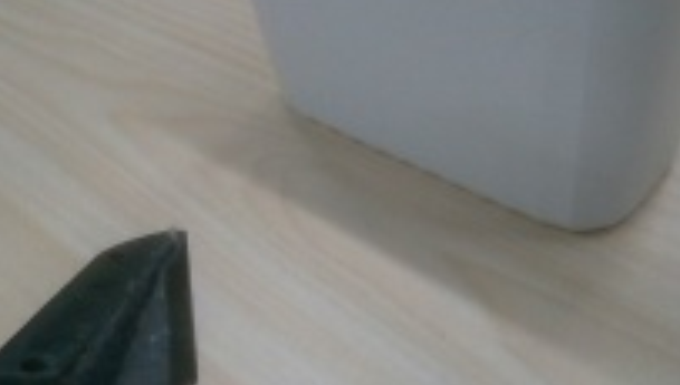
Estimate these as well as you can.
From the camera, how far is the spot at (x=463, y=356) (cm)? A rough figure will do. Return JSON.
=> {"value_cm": 20}
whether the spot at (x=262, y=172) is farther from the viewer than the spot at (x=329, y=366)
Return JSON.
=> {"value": true}
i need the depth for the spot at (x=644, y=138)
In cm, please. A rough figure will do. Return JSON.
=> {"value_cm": 20}
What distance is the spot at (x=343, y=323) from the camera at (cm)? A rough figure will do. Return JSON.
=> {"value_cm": 21}
